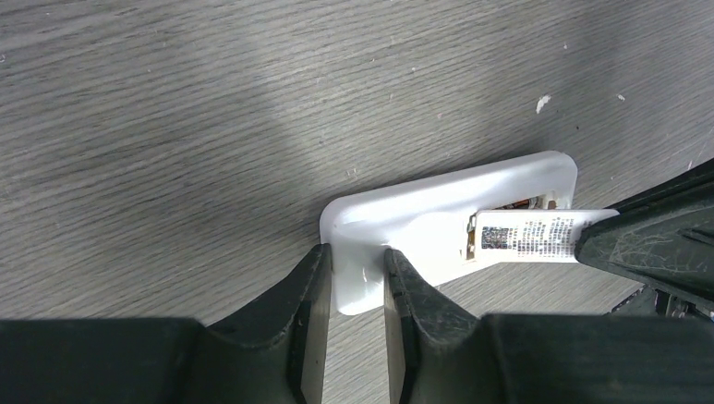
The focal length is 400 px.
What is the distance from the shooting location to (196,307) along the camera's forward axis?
0.468 feet

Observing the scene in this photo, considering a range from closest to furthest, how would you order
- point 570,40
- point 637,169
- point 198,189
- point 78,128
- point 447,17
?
point 78,128, point 198,189, point 447,17, point 570,40, point 637,169

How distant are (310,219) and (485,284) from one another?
0.117 metres

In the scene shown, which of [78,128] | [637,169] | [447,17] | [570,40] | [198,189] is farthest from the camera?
[637,169]

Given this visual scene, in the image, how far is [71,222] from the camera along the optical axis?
0.379ft

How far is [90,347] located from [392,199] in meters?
0.125

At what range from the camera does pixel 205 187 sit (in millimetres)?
130

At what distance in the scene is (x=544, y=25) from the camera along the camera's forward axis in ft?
0.579

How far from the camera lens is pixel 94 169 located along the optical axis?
0.114 m

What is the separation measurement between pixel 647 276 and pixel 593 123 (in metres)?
0.098

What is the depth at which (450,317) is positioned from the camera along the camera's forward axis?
0.081 meters

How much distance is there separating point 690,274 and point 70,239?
0.706 feet

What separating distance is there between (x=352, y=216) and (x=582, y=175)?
157 millimetres

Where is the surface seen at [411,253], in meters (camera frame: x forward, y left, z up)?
(0.157, -0.022, -0.020)

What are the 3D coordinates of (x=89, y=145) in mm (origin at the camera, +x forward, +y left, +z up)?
(111, 75, 16)

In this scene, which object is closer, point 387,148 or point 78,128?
point 78,128

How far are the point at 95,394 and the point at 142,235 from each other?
10.7cm

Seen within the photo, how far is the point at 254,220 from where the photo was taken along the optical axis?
14.2cm

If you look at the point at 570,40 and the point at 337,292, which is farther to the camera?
the point at 570,40

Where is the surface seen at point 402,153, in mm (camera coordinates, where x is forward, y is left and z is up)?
(163, -18, 20)

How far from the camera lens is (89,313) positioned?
12.6cm

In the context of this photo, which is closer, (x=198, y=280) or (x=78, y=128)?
(x=78, y=128)

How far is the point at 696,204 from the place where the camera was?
13.9 centimetres
